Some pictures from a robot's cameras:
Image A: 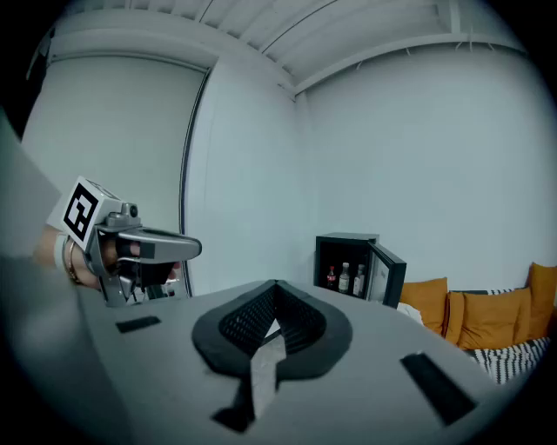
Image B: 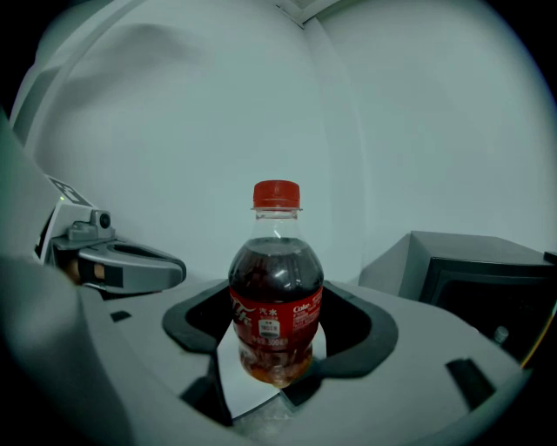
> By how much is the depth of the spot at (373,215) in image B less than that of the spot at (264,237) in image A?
21.6 inches
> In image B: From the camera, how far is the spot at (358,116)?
17.0 inches
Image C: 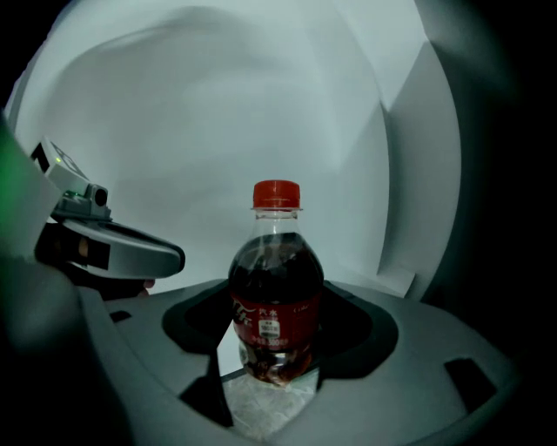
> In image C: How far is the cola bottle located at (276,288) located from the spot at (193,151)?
9.6 inches
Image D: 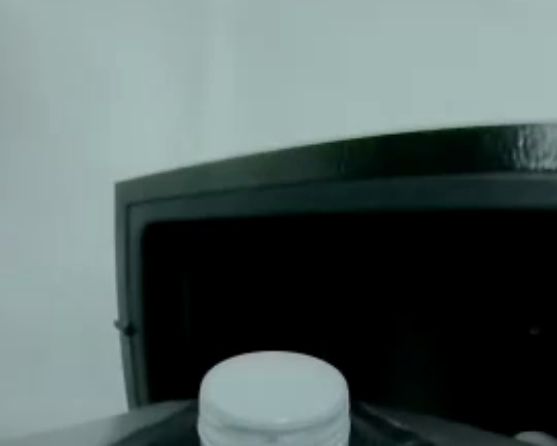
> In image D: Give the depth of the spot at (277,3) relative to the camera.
21.7 inches
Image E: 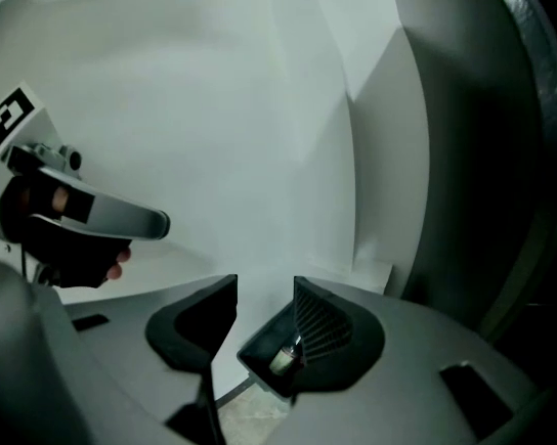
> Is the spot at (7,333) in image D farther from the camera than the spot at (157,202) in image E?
yes
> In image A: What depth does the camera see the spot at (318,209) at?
48.3 inches
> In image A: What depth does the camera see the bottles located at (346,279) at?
30.2 inches
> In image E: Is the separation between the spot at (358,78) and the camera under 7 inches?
no
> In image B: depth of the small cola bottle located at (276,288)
2.2 inches
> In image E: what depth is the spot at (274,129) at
13.0 inches
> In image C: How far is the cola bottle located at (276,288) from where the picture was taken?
2.1 inches
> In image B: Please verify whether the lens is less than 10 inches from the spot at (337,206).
no
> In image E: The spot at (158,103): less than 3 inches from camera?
no
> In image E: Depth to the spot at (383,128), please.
11.9 inches
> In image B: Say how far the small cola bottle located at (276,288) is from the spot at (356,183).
21.2 inches
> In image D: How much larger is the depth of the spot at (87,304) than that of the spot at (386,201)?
14.9 inches
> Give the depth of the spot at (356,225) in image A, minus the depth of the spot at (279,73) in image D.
17.1 inches
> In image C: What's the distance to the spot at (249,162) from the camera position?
9.4 inches
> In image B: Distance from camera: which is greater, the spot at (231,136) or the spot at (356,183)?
the spot at (356,183)
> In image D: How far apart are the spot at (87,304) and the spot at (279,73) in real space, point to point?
21.5 inches
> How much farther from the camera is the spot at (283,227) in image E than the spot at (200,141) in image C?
9.1 inches
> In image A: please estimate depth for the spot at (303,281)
50.1 inches
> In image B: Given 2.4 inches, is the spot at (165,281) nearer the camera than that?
no
